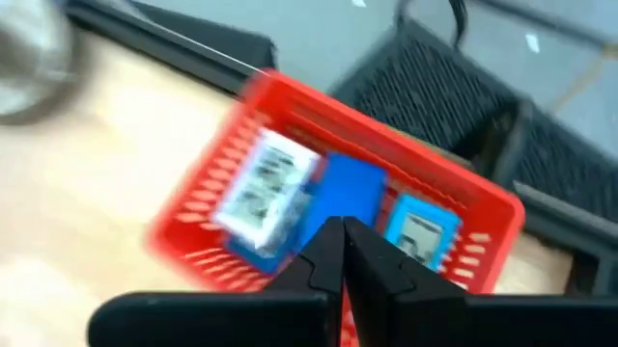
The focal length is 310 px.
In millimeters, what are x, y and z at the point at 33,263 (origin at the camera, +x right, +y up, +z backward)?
(-182, -59, -203)

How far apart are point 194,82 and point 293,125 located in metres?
0.092

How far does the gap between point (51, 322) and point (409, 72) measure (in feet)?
1.792

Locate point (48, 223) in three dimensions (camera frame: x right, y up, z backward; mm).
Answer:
(-178, -33, -210)

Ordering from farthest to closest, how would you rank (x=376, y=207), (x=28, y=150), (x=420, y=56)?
(x=420, y=56), (x=28, y=150), (x=376, y=207)

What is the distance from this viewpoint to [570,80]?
40.45 inches

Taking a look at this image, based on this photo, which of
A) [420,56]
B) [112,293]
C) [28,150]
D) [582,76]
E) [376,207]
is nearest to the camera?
[376,207]

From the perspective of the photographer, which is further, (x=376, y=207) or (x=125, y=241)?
(x=125, y=241)

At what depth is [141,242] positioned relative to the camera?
0.673ft

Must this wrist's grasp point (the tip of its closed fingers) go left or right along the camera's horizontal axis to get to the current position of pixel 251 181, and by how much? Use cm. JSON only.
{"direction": "left", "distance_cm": 4.5}

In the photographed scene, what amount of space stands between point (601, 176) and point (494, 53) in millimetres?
732

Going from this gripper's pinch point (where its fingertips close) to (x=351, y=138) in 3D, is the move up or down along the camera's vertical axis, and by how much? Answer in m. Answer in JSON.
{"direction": "up", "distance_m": 0.040}

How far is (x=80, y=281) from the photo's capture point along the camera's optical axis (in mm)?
199

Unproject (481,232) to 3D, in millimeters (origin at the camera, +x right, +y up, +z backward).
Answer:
(90, -31, -163)

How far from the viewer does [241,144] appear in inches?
7.10

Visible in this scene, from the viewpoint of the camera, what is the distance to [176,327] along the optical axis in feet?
0.117

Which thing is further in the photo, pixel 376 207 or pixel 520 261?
pixel 520 261

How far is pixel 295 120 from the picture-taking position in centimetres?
19.7

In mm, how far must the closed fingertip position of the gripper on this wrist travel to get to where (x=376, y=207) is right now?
71

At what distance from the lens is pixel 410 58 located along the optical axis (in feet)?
1.784

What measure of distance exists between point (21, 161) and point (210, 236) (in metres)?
0.163

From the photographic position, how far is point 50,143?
0.226 metres

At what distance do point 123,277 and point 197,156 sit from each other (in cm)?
9.1

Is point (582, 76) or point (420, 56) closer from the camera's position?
point (420, 56)

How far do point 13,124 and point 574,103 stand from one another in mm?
1325

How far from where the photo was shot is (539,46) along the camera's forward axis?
107.8 cm

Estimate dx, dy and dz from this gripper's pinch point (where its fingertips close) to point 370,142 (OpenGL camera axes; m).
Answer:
(0.023, 0.037, -0.067)
